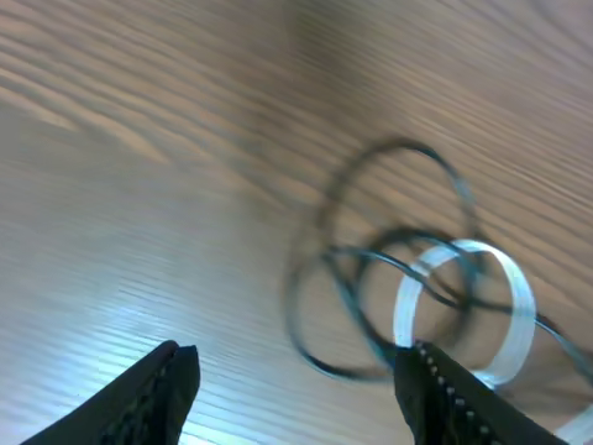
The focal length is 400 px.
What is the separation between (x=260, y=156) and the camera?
28.4 cm

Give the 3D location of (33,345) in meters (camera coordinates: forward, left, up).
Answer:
(0.252, 0.166, -0.078)

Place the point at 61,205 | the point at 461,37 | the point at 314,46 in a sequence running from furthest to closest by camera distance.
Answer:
the point at 461,37 → the point at 314,46 → the point at 61,205

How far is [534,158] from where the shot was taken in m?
0.329

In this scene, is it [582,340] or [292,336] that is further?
[582,340]

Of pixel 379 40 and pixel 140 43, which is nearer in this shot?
pixel 140 43

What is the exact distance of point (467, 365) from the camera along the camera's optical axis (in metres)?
0.313

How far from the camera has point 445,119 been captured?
1.028ft

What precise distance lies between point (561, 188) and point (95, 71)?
36.9cm

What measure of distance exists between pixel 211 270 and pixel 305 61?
0.164 metres

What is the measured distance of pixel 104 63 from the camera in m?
0.264

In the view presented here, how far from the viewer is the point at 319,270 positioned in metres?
0.290

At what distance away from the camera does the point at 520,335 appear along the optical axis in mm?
323

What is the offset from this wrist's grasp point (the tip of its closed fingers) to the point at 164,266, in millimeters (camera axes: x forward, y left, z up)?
(174, 88, 4)

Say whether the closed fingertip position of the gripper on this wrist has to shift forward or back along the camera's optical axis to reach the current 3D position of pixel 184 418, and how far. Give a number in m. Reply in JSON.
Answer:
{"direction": "back", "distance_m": 0.021}

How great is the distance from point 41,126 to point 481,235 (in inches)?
12.78

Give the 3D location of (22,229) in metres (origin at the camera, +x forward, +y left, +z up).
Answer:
(0.252, 0.173, -0.004)

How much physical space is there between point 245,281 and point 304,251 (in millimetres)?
47

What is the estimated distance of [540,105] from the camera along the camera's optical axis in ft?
1.087

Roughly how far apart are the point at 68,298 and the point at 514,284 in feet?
1.083

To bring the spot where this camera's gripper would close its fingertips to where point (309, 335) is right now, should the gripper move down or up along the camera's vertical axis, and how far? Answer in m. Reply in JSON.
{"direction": "down", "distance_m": 0.047}

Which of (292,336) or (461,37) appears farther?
(461,37)

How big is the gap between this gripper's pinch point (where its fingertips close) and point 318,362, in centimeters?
20.6

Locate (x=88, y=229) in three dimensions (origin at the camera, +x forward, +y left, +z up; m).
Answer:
(0.260, 0.135, -0.004)

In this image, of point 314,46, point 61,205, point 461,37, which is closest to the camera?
point 61,205

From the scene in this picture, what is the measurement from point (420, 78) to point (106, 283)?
0.271 metres

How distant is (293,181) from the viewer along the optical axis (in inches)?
11.34
